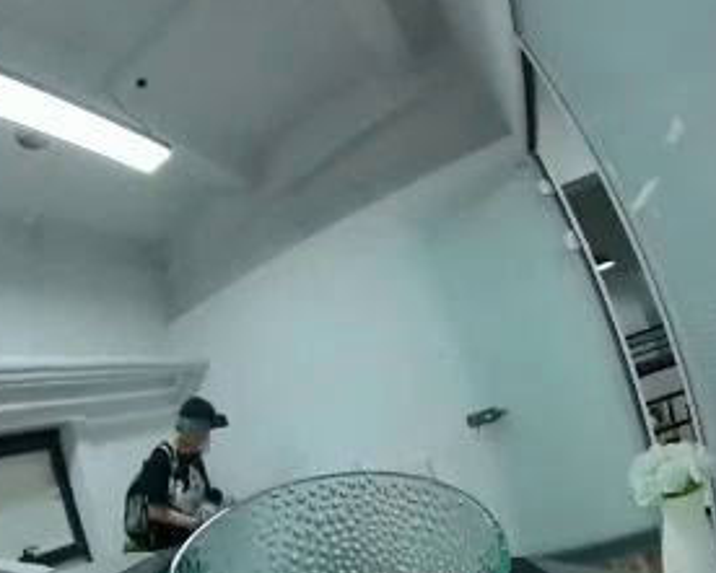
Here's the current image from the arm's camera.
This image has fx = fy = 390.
Q1. I want to know how far the point at (364, 177) is from the camera. (in meters) Format: JSON
A1. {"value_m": 2.65}

Q2. How far away from the viewer does the point at (439, 353) sit? (in meters) Format: JSON
A2. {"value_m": 2.25}

Q3. How long would a straight line from the point at (439, 353) to the point at (136, 276) be? (in meters) Format: JSON
A3. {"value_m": 2.63}

